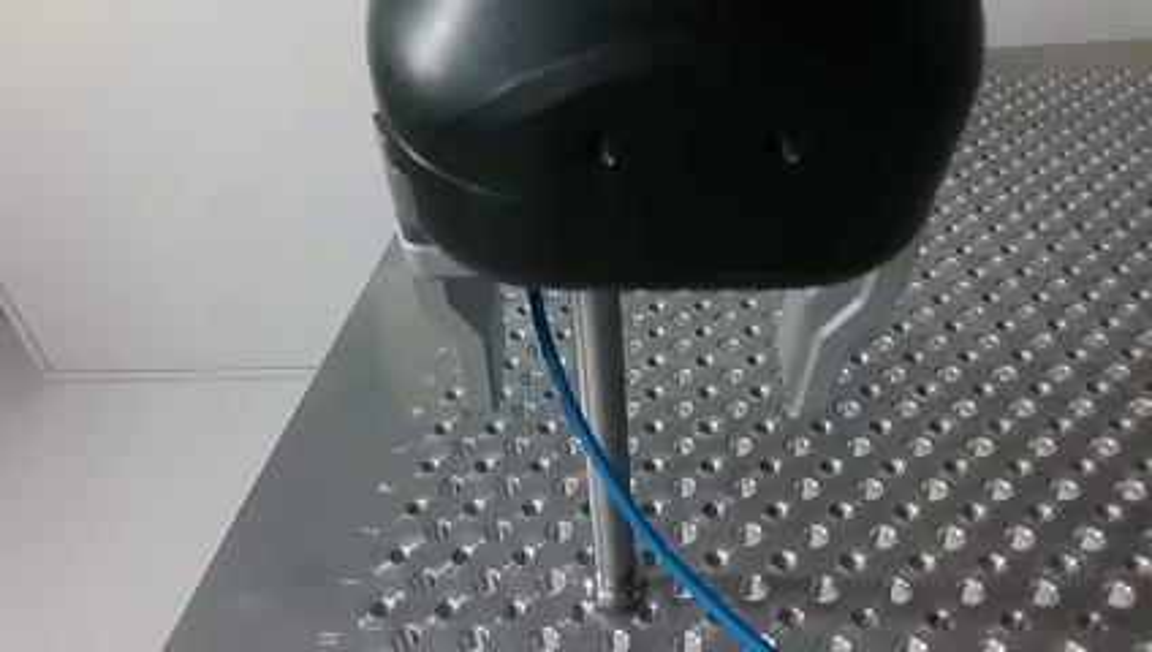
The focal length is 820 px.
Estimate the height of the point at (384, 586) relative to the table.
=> about 0 millimetres
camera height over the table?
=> about 205 millimetres
